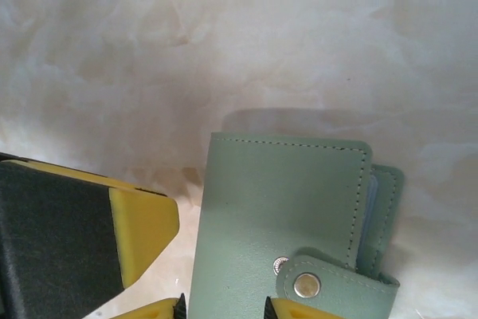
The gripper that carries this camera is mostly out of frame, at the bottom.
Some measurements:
> In the approach direction, what's the distance between the fingertips and the card holder seen at x=280, y=240, in inches? Leave out the unit.
1.5
> In the image from the wrist camera, what shift lines the gripper up on the card holder seen at x=280, y=240, in inches? Leave out the unit. Positive means left and up.
-0.9, 0.0
